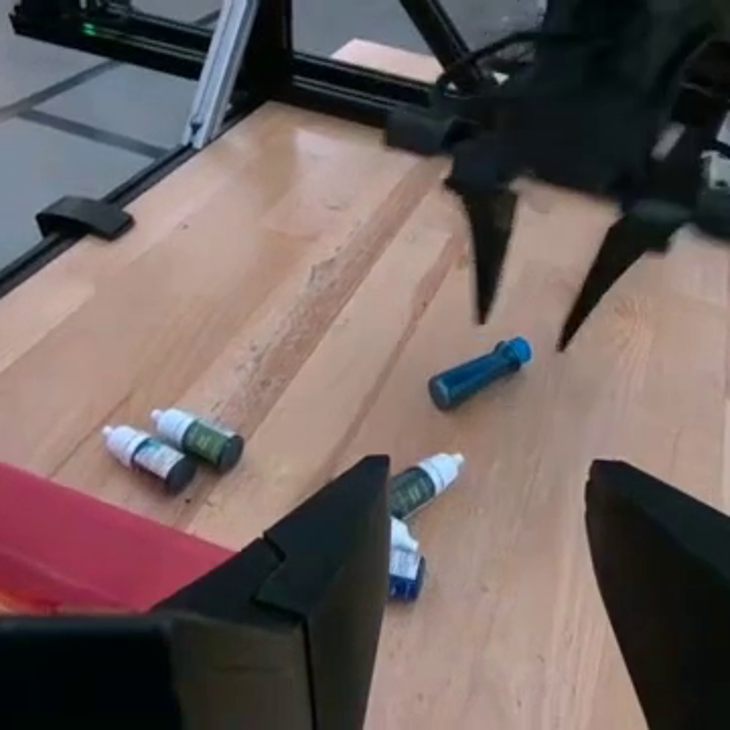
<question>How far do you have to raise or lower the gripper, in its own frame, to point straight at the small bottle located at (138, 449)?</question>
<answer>down by 84 millimetres</answer>
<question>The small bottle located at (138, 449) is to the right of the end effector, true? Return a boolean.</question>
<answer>false</answer>
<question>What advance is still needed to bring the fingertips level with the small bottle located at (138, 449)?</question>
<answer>172 millimetres</answer>
